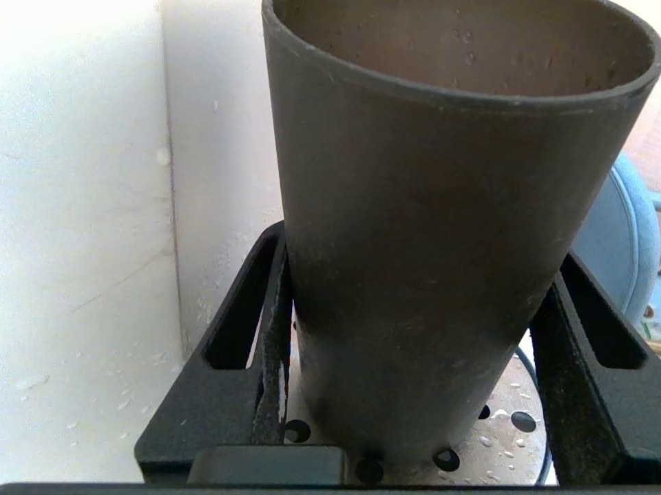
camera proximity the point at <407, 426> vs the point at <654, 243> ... The point at <407, 426>
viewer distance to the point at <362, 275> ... 0.066 meters
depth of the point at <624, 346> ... 0.069 meters
